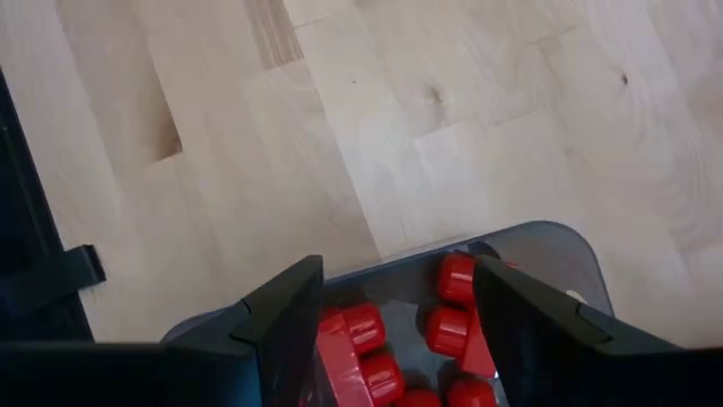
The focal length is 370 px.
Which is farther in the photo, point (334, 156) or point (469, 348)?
point (334, 156)

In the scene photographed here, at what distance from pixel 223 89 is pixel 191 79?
0.022m

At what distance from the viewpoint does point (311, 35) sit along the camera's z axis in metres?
0.249

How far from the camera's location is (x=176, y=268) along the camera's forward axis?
0.239 meters

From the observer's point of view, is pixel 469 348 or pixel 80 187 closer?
pixel 469 348

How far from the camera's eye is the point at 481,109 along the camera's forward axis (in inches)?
9.81

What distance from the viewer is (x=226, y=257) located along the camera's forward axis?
24.0cm

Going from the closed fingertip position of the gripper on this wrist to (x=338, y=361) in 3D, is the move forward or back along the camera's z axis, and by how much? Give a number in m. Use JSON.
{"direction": "forward", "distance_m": 0.088}

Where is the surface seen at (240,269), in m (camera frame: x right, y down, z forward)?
(-0.081, 0.042, 0.239)

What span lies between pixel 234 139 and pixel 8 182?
148mm

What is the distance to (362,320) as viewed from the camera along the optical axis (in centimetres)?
20.7

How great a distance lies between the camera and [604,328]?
0.064 m

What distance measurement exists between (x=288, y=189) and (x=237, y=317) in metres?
0.180

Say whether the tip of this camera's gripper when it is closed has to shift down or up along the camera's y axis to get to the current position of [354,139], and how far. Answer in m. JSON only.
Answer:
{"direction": "up", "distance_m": 0.063}

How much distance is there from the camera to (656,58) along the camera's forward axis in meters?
0.254

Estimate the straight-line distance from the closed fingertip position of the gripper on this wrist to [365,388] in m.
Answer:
0.118

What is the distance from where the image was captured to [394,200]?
24.4 centimetres

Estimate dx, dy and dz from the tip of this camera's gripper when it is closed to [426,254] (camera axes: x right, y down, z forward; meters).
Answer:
(0.030, 0.014, 0.133)

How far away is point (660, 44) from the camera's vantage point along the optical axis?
254 mm

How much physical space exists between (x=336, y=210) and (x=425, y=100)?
9.6cm

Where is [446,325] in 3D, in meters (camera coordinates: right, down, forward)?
(0.046, 0.068, 0.209)

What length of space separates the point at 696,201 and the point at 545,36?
15.3 centimetres

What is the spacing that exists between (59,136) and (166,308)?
13.5cm

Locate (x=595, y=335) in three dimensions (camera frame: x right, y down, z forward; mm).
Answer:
(39, 22, 62)
